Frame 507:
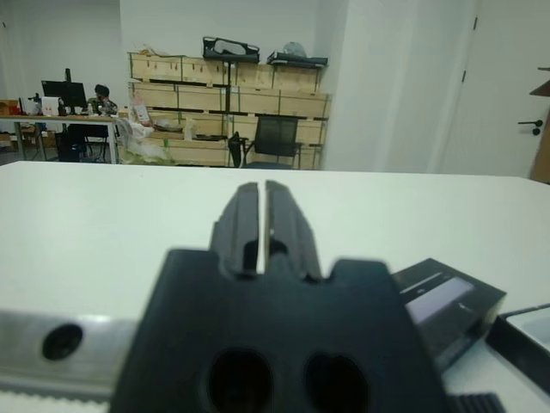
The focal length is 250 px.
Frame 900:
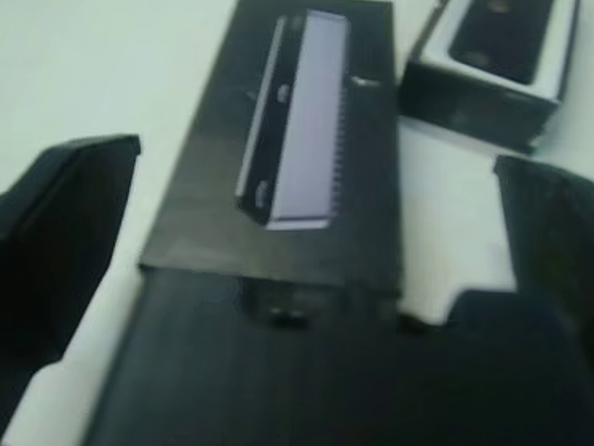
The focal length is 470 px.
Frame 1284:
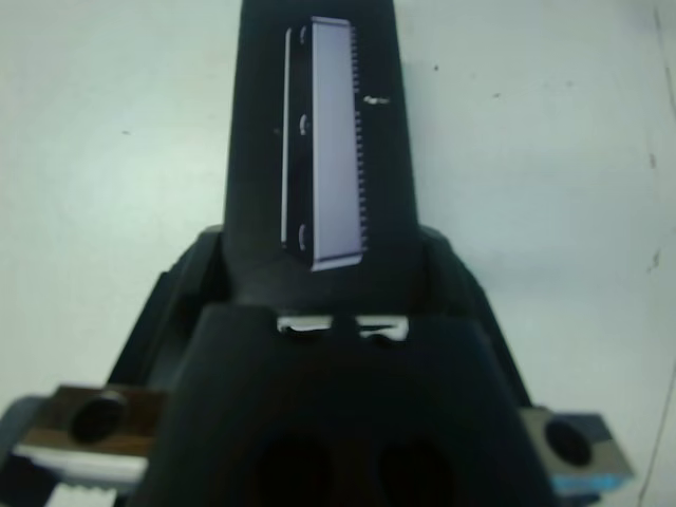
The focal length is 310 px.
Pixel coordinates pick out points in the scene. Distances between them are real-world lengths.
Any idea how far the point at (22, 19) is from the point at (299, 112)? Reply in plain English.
The distance from the point at (22, 19) to the point at (299, 112) is 0.16 meters.
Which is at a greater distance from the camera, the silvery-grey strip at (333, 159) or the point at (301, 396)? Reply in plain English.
Out of the silvery-grey strip at (333, 159) and the point at (301, 396), the one further from the camera is the silvery-grey strip at (333, 159).
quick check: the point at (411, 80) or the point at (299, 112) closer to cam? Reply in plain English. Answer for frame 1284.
Between the point at (411, 80) and the point at (299, 112), the one closer to the camera is the point at (299, 112).
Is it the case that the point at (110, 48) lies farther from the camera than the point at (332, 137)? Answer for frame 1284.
Yes
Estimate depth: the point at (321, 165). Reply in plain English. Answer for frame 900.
Measured from the camera, the point at (321, 165) is 0.11 meters away.
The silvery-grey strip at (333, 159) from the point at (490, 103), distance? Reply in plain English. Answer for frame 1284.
The distance of the silvery-grey strip at (333, 159) from the point at (490, 103) is about 0.10 meters.
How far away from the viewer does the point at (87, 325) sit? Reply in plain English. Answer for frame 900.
The scene depth at the point at (87, 325) is 0.11 meters.
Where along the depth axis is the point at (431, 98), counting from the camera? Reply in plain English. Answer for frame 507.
The point at (431, 98) has a depth from the camera of 2.47 meters.
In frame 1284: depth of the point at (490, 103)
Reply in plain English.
The point at (490, 103) lies at roughly 0.15 meters from the camera.
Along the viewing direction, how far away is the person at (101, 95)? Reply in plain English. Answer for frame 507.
Looking through the camera, the person at (101, 95) is about 2.88 meters away.
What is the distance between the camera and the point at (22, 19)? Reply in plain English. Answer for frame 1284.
From where the picture was taken, the point at (22, 19) is about 0.14 meters away.
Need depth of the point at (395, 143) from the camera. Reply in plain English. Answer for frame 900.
The distance from the camera to the point at (395, 143) is 0.12 meters.
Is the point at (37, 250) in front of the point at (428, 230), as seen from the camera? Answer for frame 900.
Yes
